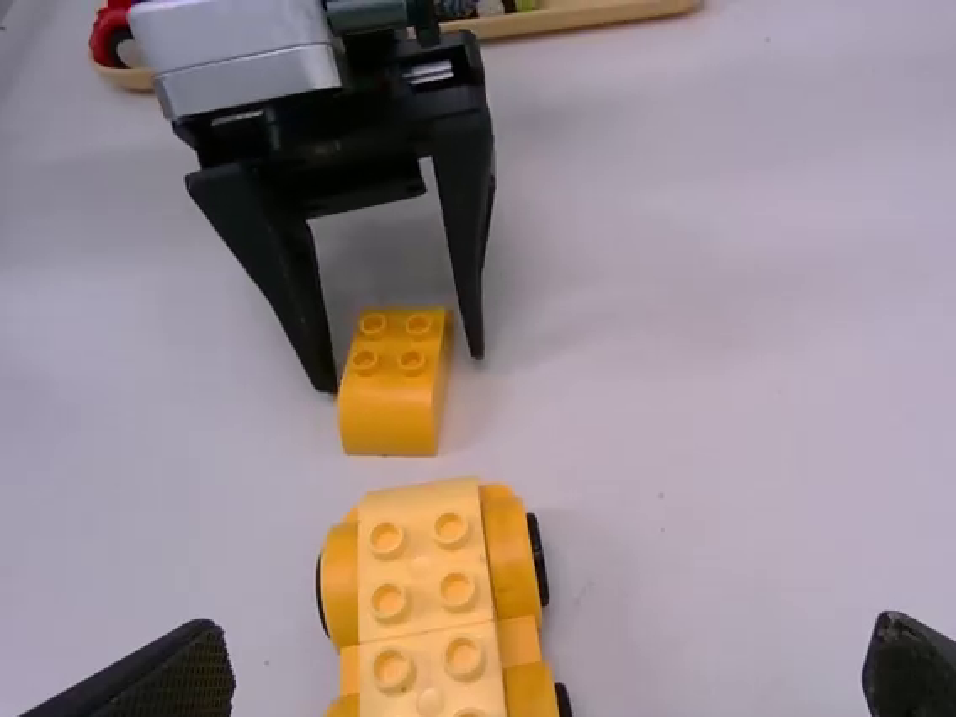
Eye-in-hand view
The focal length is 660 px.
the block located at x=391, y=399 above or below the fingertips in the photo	above
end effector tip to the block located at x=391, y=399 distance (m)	0.137
